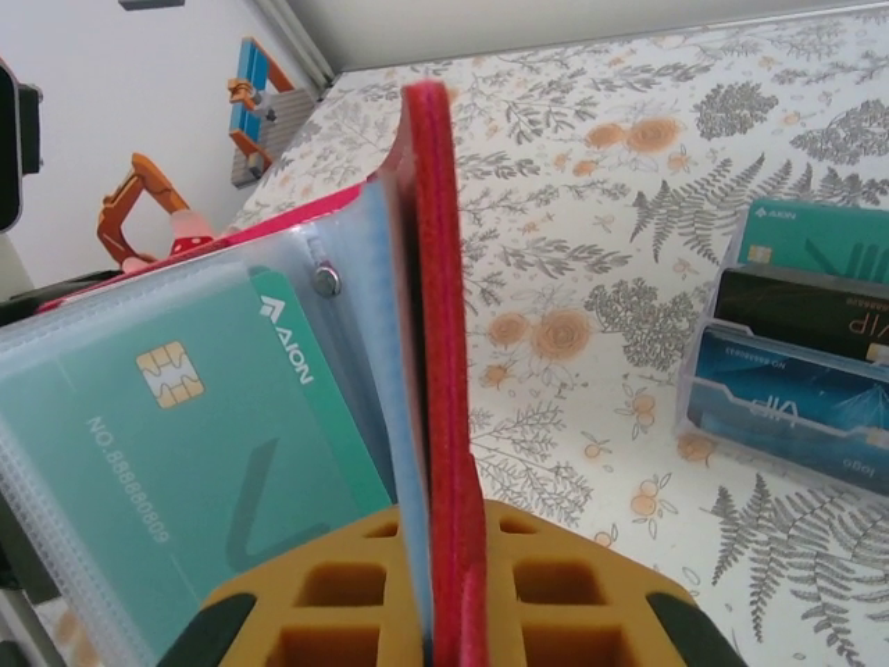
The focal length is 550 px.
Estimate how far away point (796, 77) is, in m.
0.410
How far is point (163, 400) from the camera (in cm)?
10.4
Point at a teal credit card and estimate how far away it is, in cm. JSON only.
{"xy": [192, 438], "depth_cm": 10.5}
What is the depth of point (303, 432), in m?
0.110
